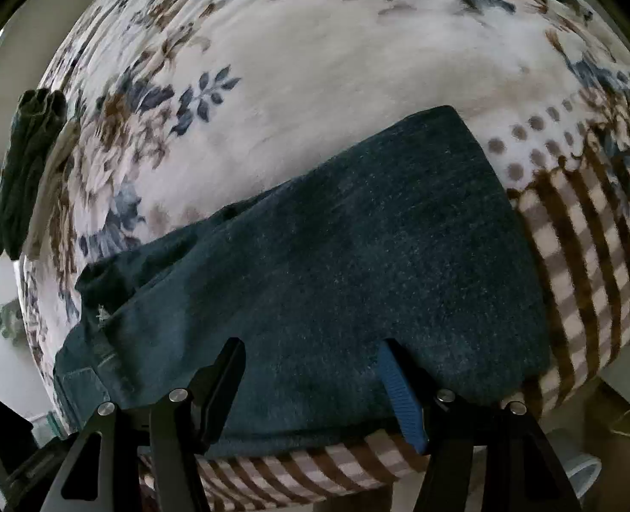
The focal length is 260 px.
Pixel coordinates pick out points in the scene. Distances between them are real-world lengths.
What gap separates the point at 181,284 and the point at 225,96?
5.79 inches

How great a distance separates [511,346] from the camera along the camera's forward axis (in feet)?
0.30

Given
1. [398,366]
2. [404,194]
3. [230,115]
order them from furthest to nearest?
[230,115] → [404,194] → [398,366]

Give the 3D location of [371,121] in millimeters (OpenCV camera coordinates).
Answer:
(33, -78, 135)

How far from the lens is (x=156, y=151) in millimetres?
204

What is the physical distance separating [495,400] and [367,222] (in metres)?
0.11

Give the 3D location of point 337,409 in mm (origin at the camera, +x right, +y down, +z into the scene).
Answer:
(12, 81, 121)

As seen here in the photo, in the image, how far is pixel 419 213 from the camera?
4.49 inches

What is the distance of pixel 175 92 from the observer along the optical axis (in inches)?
7.59

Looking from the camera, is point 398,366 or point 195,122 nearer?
point 398,366

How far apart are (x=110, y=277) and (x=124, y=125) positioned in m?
0.18

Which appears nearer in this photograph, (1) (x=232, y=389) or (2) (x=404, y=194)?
(1) (x=232, y=389)

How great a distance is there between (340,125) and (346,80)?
3.3 cm

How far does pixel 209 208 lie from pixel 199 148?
0.183 feet

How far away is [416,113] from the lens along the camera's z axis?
11.7cm

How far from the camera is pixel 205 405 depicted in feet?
0.22

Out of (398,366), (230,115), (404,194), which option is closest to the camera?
(398,366)

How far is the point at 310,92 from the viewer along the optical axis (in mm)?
147

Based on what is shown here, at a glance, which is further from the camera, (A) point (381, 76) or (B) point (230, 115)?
(B) point (230, 115)

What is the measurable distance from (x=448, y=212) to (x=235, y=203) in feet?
0.42

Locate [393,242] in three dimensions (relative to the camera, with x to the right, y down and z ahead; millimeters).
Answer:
(36, -6, 118)

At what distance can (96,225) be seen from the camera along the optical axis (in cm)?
24.2

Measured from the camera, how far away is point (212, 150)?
7.14 inches
